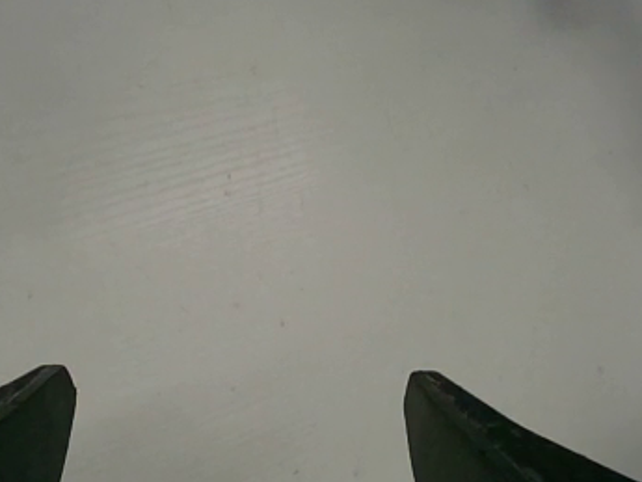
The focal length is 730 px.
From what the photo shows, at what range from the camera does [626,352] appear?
1.582 ft

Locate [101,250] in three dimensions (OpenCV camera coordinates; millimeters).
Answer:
(-94, 4, 305)

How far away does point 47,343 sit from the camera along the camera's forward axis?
29.0 cm

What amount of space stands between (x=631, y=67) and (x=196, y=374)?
14.09 inches

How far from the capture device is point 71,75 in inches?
11.96

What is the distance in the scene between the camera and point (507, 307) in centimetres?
42.8

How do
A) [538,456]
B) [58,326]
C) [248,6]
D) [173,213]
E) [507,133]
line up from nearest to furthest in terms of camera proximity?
1. [538,456]
2. [58,326]
3. [173,213]
4. [248,6]
5. [507,133]

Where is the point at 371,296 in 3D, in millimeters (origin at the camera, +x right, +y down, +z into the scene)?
(25, 29, 378)

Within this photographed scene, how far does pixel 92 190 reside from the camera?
12.00 inches

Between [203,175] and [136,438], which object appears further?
[203,175]

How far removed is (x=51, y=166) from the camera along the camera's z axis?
29.6cm

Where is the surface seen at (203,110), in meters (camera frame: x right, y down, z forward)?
(-0.054, -0.059, 0.335)

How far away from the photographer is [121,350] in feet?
1.005

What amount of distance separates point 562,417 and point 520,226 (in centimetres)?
12.1

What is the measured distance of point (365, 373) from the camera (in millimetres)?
373

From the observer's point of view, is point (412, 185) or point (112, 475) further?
point (412, 185)

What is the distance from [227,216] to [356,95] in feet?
0.320

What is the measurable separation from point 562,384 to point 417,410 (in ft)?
1.113

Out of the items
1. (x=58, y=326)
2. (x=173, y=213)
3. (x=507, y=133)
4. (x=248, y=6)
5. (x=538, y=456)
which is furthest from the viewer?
(x=507, y=133)

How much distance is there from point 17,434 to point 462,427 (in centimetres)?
7.1

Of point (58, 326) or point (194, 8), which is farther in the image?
point (194, 8)

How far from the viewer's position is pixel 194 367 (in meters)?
0.323

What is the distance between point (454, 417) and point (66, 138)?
0.776 feet
